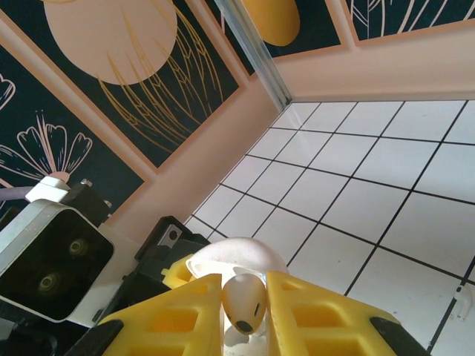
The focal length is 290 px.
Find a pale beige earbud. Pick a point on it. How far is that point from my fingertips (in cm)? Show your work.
Where the fingertips would meet: at (243, 289), depth ≈ 9.3 cm
Pale beige earbud: at (245, 292), depth ≈ 8.0 cm
Forward = object depth - fingertip depth = 8.0 - 9.3 = -1.3 cm
Right of the fingertips ≈ 0.0 cm
Down from the fingertips ≈ -0.4 cm
Total distance = sqrt(forward^2 + right^2 + down^2) = sqrt((-1.3)^2 + 0.0^2 + (-0.4)^2) = 1.4 cm
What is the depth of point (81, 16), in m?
0.556
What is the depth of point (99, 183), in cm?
63.0
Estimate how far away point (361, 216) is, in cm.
43.5
